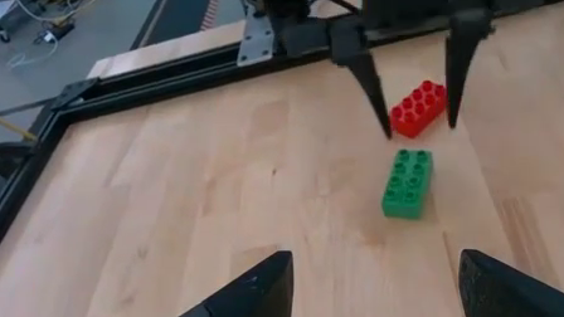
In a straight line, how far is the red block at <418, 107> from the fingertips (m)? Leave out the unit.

0.332

